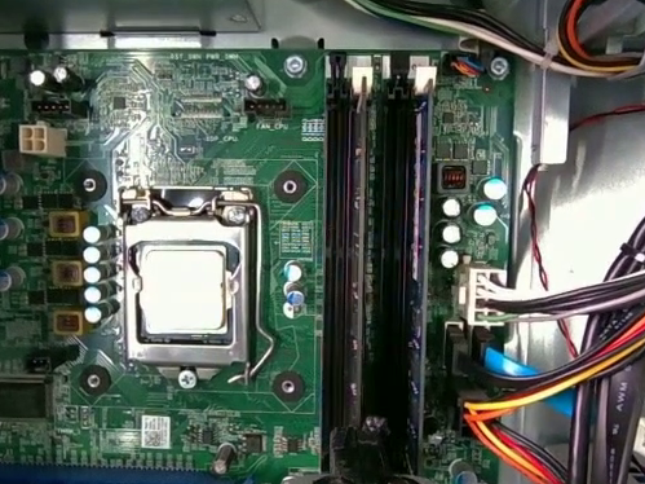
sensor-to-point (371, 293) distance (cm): 18.7
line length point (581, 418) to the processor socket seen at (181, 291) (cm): 13.6
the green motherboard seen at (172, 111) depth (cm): 18.9
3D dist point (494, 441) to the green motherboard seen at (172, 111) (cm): 15.8
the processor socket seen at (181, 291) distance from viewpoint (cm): 18.7
